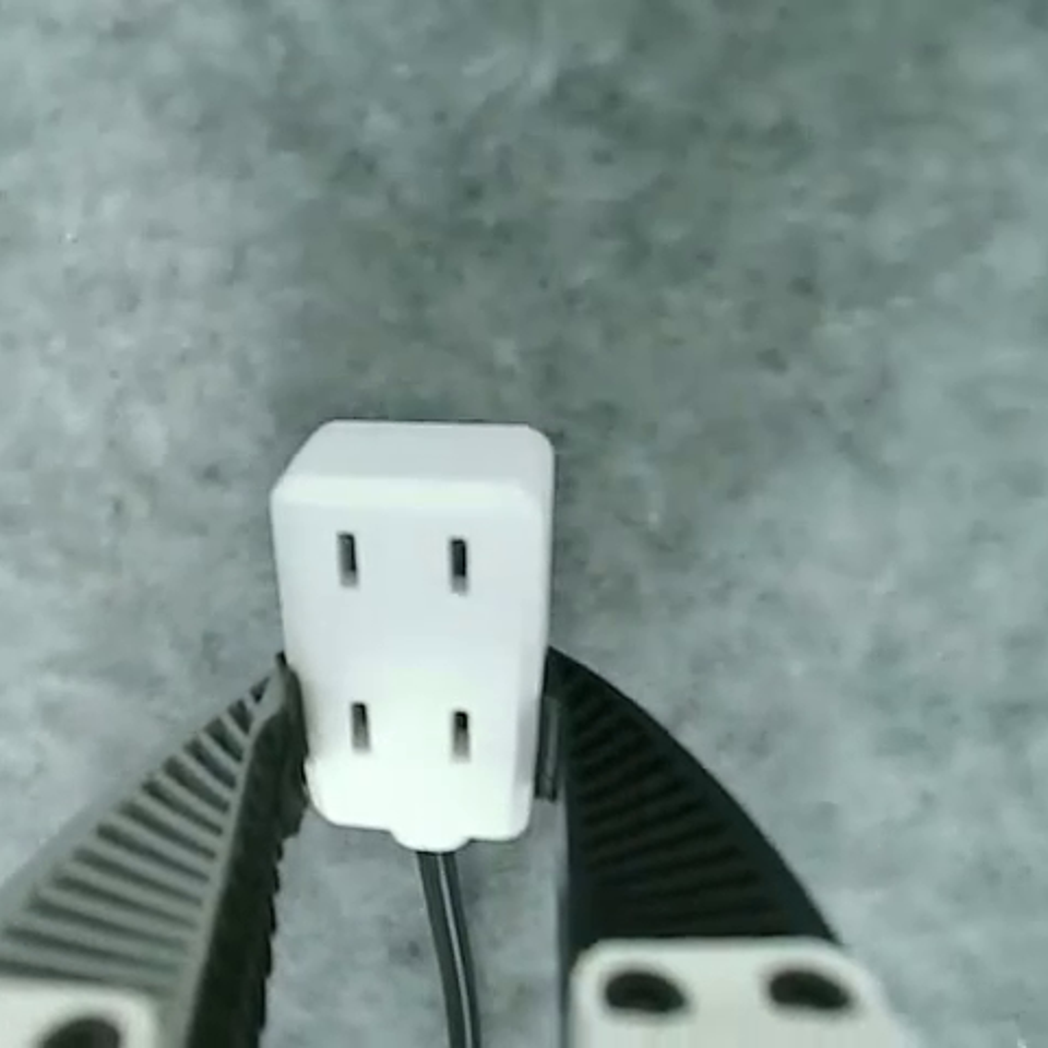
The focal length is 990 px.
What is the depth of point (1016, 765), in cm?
13.9
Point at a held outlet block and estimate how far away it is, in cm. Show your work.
Location: (413, 527)
Edge pixels: (283, 633), (547, 639)
Size in pixels = sqrt((547 - 283)**2 + (639 - 633)**2) = 264 px
Physical size ~ 3.0 cm
Depth = focal length * physical size / size in pixels = 990 * 3.0 / 264 = 11.2 cm
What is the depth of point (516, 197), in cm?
11.0
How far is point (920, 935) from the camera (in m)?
0.15
